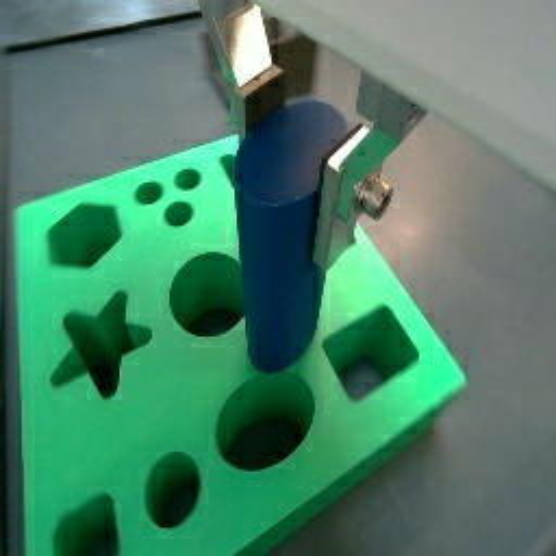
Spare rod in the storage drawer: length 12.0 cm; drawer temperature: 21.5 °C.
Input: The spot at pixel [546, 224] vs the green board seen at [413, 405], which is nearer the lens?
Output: green board seen at [413, 405]
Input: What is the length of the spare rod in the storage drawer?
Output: The spare rod is 12.0 cm long.
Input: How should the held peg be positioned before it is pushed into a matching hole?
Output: Upright and lined up with the hole
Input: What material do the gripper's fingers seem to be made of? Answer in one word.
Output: Metal
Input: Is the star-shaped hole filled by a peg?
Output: No, it's empty
